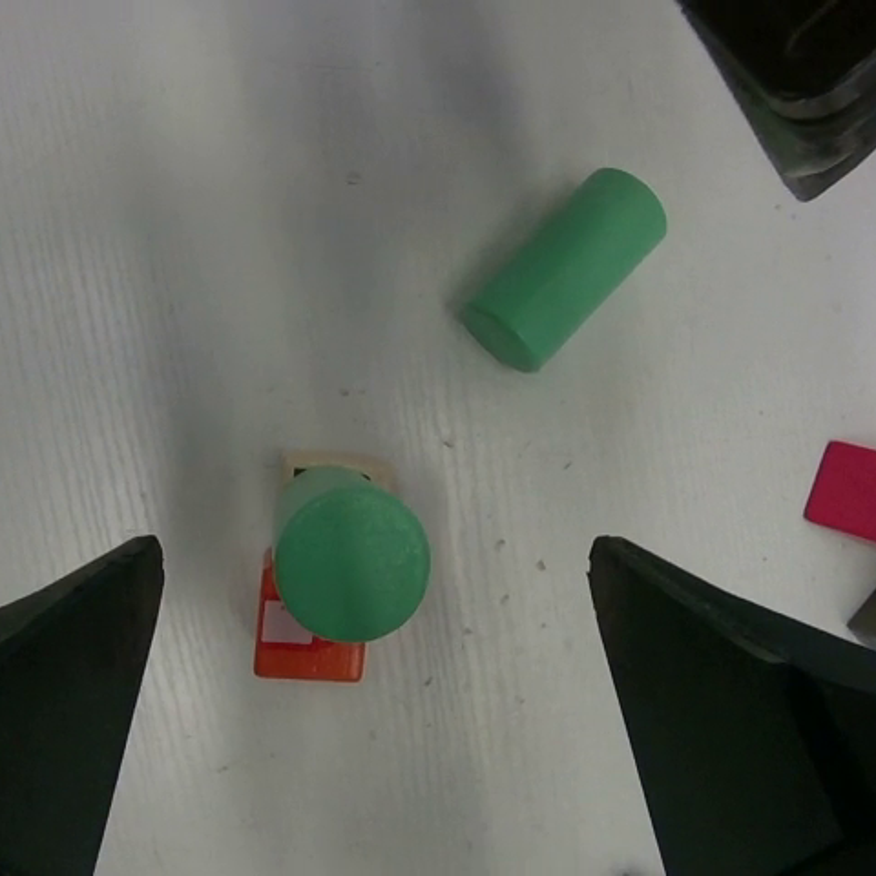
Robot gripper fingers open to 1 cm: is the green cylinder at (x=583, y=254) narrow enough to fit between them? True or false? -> false
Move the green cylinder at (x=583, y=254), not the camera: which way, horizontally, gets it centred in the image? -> left
